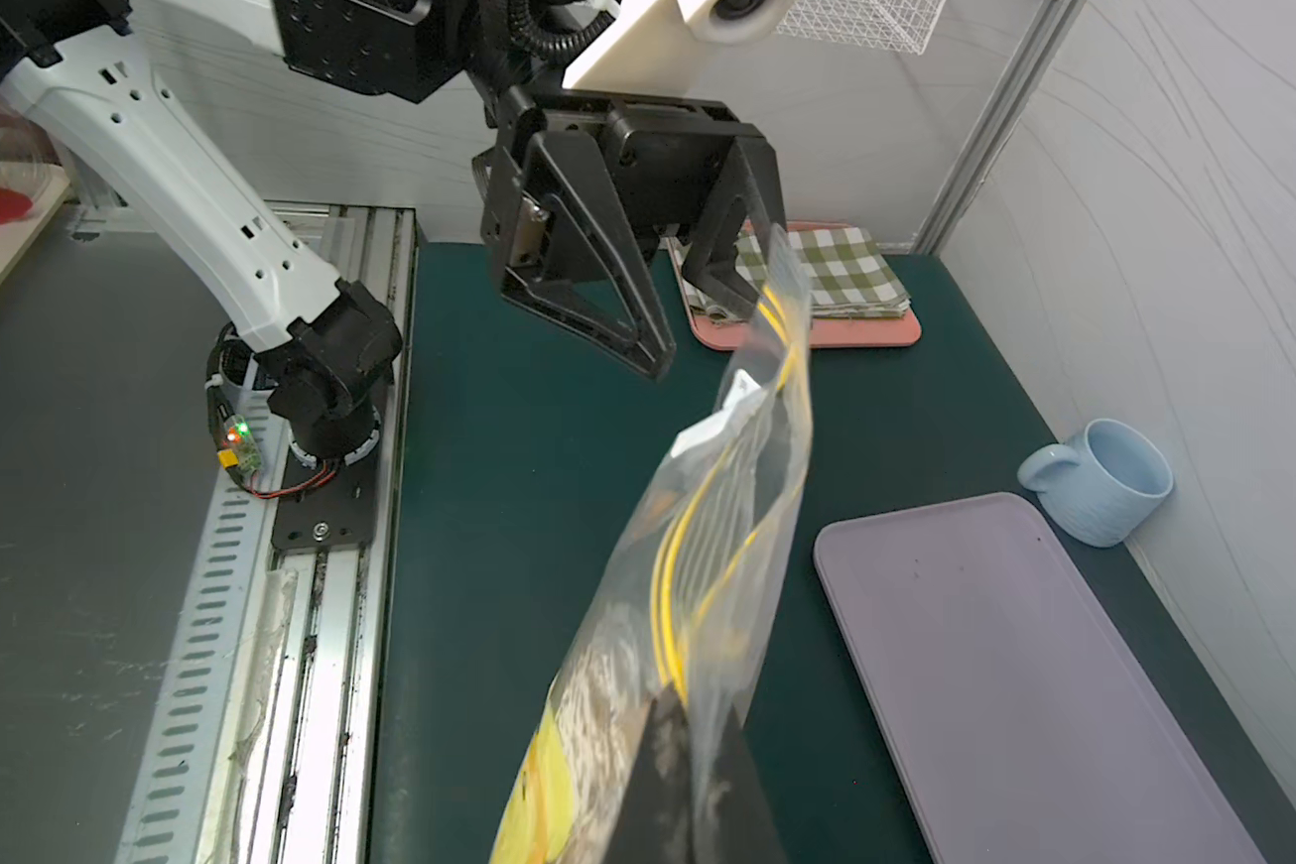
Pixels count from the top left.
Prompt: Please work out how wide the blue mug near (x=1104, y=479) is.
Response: 12.2 cm

